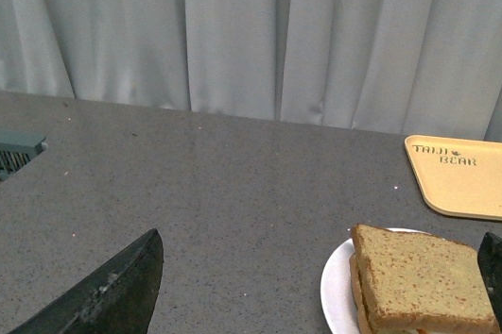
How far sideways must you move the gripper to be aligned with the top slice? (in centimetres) right by 11.2 centimeters
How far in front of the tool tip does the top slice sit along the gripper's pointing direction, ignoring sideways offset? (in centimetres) approx. 16.2 centimeters
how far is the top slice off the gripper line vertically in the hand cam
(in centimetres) down by 18.2 centimeters
